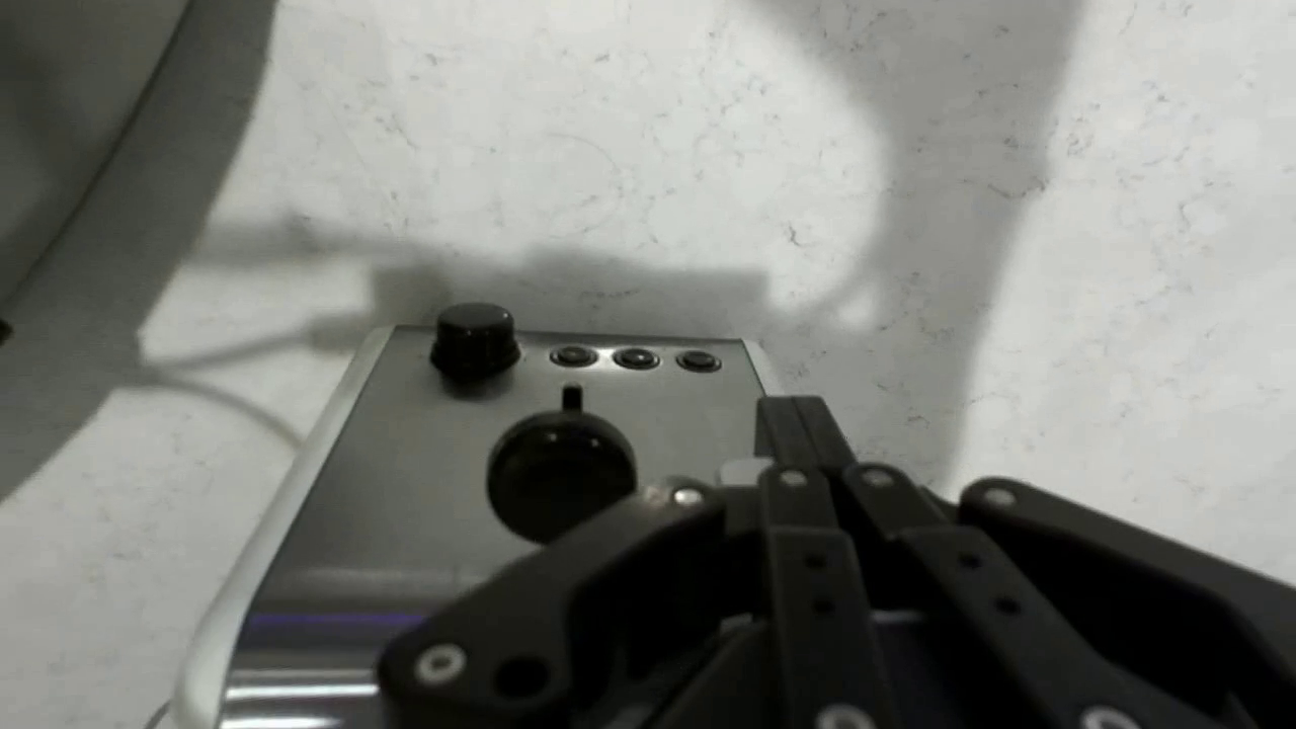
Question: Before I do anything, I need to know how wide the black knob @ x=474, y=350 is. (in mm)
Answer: About 26mm, judging by the image.

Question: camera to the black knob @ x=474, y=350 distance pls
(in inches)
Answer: Roughly 9.4in from the viewpoint.

